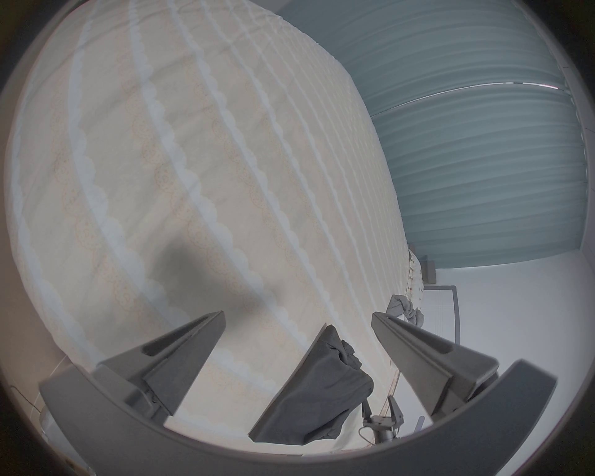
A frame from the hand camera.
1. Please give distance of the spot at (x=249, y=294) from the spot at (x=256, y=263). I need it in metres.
I'd say 0.033 metres.
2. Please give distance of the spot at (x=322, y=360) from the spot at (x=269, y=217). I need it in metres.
I'd say 0.215 metres.
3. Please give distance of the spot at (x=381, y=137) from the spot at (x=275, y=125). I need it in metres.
I'd say 1.433 metres.
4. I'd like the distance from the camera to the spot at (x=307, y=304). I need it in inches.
Somewhere near 8.6 inches.
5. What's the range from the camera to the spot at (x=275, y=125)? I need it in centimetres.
It's about 20.4 centimetres away.
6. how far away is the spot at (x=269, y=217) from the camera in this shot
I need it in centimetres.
Roughly 18.5 centimetres from the viewpoint.
